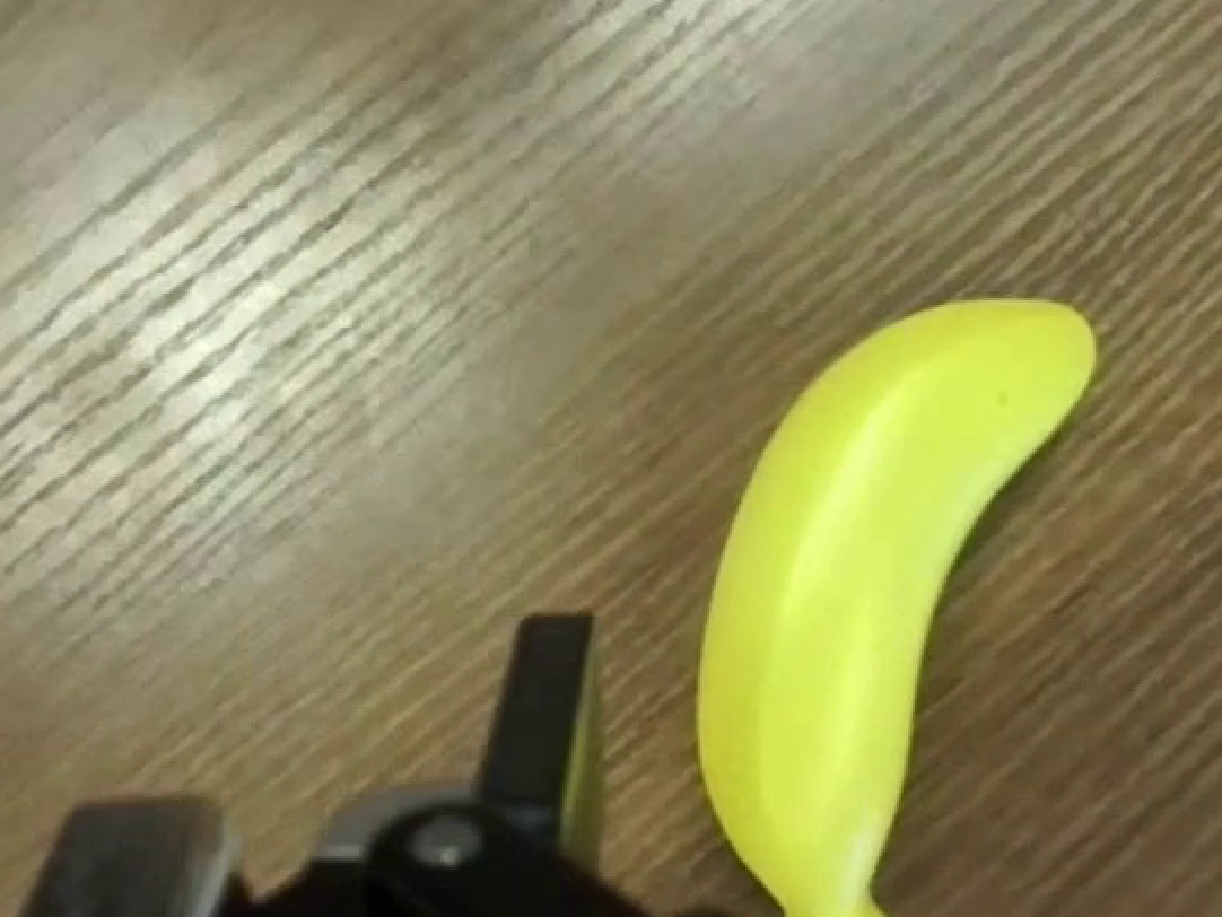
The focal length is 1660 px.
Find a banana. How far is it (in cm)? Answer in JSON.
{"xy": [821, 626], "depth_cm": 22.2}
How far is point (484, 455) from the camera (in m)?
0.24
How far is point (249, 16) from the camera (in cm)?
24.1
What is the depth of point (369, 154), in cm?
24.0
